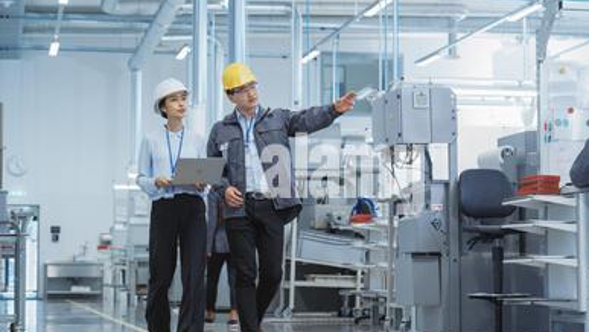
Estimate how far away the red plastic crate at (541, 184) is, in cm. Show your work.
Endpoints: (519, 185), (559, 183)
Physical size ≈ 23.3 cm
Apparent size = sqrt((559 - 519)^2 + (185 - 183)^2) = 40 px
Focal length ≈ 1150 px
Distance = focal length * physical size / apparent size = 1150 * 23.3 / 40 = 669.9 cm
